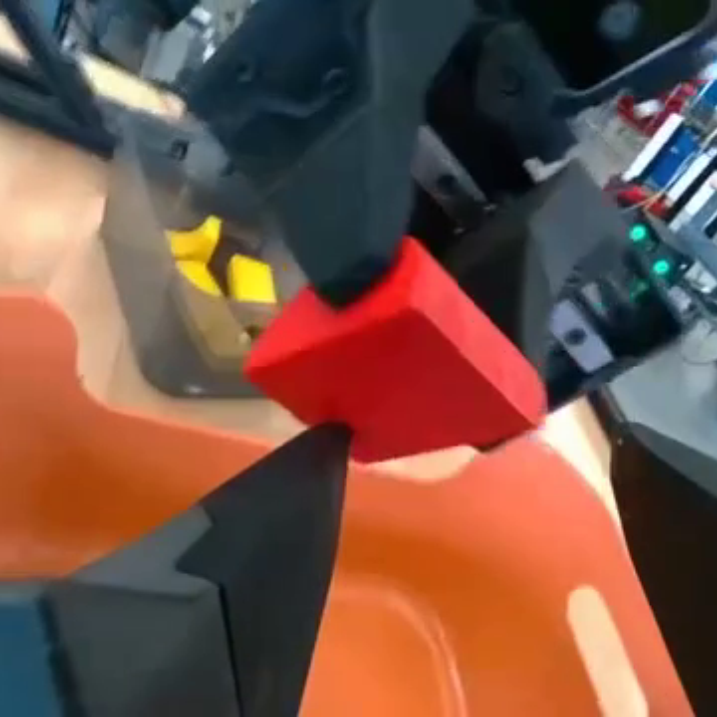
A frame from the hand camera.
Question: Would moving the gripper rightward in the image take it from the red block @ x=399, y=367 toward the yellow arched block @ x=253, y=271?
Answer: No.

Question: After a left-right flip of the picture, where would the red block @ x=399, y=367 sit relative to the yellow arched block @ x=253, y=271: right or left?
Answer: Left.

